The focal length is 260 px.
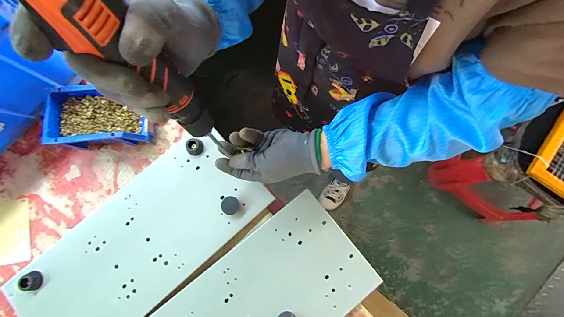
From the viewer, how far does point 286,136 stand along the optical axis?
38.9cm

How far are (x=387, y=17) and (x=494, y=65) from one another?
0.110 metres

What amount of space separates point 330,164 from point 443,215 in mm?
1169

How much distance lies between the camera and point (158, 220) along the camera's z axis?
46.4cm

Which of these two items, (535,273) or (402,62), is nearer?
(402,62)

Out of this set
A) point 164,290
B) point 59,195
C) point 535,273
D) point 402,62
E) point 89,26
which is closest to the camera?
point 89,26

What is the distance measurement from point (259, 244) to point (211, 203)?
0.111 m

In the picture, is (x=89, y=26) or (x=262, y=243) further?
(x=262, y=243)

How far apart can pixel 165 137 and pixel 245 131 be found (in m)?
0.217

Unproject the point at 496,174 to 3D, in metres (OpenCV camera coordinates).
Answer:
(0.750, 0.056, 0.919)

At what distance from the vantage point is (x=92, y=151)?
50.4cm

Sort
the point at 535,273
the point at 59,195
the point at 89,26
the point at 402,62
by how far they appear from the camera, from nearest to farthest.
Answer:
the point at 89,26, the point at 402,62, the point at 59,195, the point at 535,273

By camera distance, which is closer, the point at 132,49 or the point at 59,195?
the point at 132,49

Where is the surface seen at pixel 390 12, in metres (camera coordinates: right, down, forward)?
(0.085, -0.114, 0.205)

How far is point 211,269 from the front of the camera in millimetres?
446

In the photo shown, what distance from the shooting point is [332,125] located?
0.367 meters

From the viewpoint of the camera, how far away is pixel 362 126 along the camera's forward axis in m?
0.323

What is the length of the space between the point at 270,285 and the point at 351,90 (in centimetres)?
35.3

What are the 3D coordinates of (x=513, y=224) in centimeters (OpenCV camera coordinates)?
(106.1, 30.3, 120.6)

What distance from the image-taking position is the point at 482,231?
4.037ft

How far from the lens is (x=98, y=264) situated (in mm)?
449

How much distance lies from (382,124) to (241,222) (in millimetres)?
283

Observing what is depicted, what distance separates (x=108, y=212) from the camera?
46.9 cm
